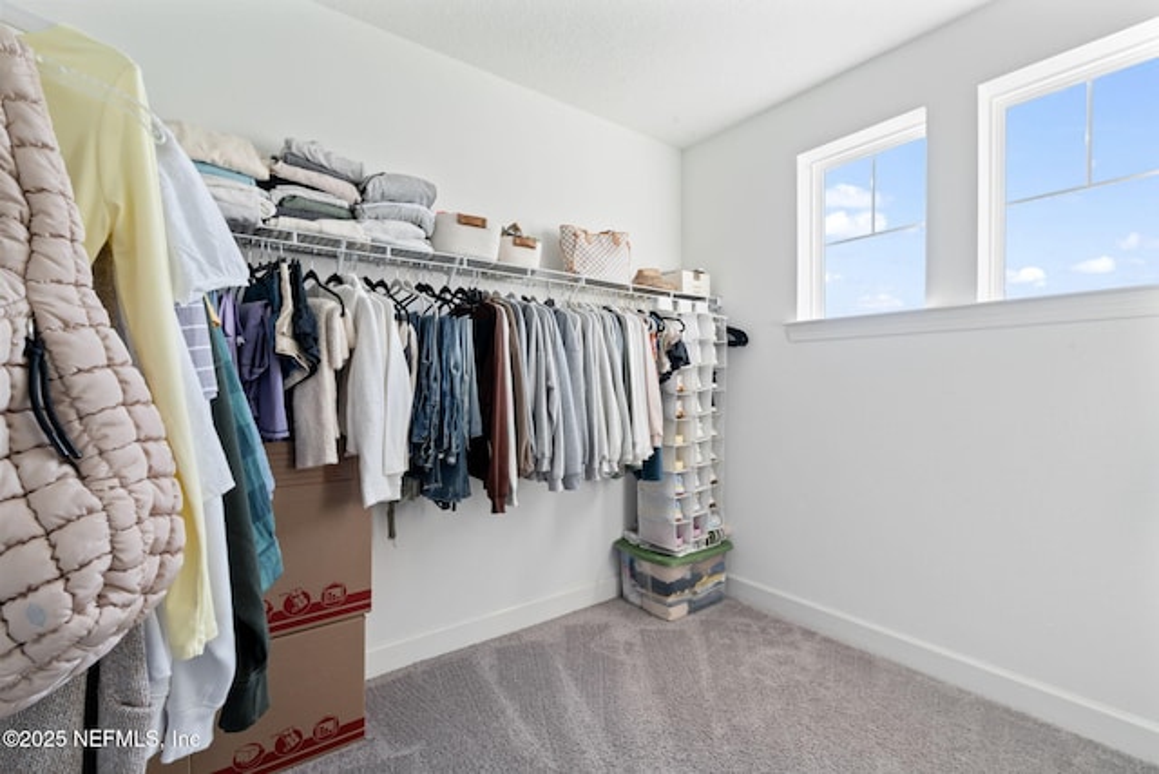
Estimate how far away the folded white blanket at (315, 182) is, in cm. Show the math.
Opposite edges: (271, 164), (360, 197)
True span ≈ 33.1 cm
Apparent span = sqrt((360 - 271)^2 + (197 - 164)^2) = 95 px
Focal length ≈ 540 px
Depth = focal length * true span / apparent span = 540 * 33.1 / 95 = 188.1 cm
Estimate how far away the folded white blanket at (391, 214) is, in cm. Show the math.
Opposite edges: (355, 206), (433, 223)
True span ≈ 29.9 cm
Apparent span = sqrt((433 - 355)^2 + (223 - 206)^2) = 80 px
Depth = focal length * true span / apparent span = 540 * 29.9 / 80 = 201.8 cm
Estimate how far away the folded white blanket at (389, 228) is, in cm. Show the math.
Opposite edges: (362, 226), (425, 231)
True span ≈ 23.7 cm
Apparent span = sqrt((425 - 362)^2 + (231 - 226)^2) = 63 px
Depth = focal length * true span / apparent span = 540 * 23.7 / 63 = 203.1 cm
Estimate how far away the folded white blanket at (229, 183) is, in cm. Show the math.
Opposite edges: (203, 180), (265, 191)
True span ≈ 18.7 cm
Apparent span = sqrt((265 - 203)^2 + (191 - 180)^2) = 63 px
Depth = focal length * true span / apparent span = 540 * 18.7 / 63 = 160.3 cm
